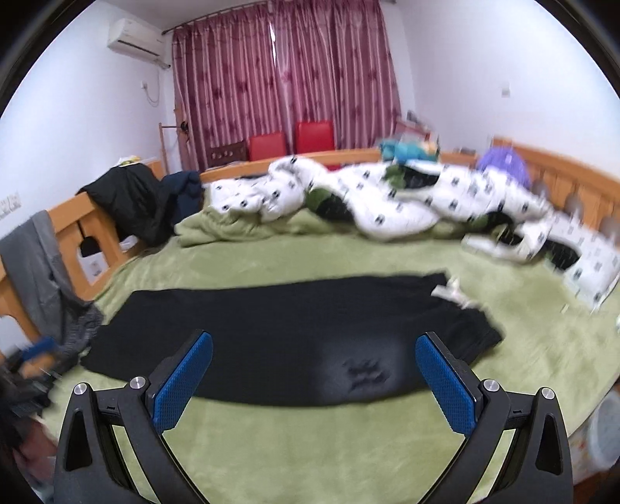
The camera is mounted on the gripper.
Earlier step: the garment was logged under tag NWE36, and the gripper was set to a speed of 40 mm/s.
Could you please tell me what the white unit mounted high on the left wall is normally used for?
Cooling or heating the room
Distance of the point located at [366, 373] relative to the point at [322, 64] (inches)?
around 101.7 inches
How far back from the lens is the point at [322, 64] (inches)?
around 69.0 inches
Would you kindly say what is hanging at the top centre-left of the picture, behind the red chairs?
Patterned pinkish-red curtains
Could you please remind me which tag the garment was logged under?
The garment was logged under tag NWE36.
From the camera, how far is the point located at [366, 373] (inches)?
around 13.5 inches
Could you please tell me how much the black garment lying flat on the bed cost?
I'm sorry, but the photo can't show how much the black garment cost.
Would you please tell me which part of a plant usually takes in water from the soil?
The roots
